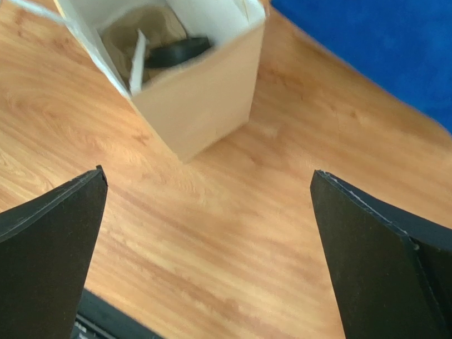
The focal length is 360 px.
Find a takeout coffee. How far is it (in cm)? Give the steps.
Position in the image: (179, 51)
Edges: (145, 63), (211, 41)
Size in the image = √((211 − 145)² + (63 − 41)²) = 70 px
True size ≈ 7.9 cm
Depth = focal length × true size ÷ size in the image = 360 × 7.9 ÷ 70 = 40.6 cm
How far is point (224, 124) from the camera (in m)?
0.430
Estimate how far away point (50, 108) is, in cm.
51.8
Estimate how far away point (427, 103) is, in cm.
37.2
